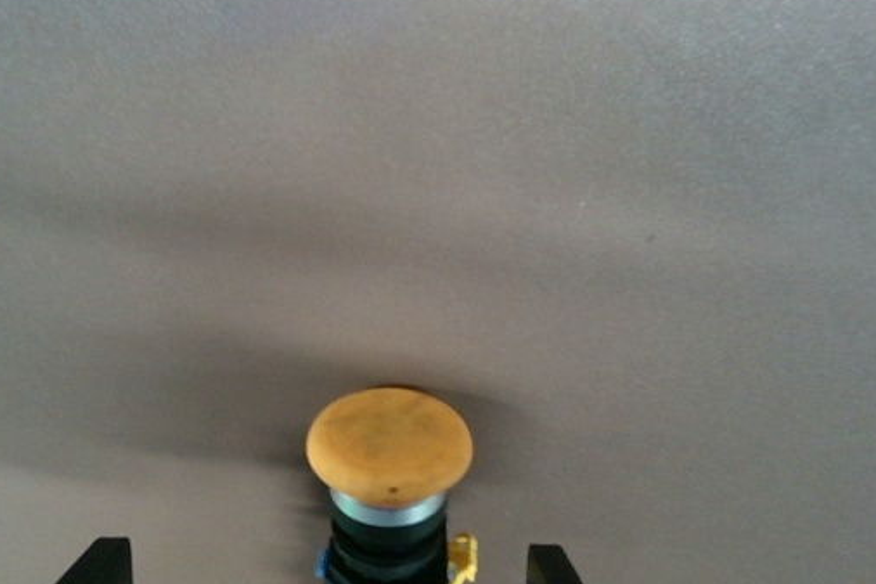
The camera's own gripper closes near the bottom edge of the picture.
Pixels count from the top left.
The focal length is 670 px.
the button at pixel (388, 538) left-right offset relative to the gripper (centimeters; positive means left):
-1.4
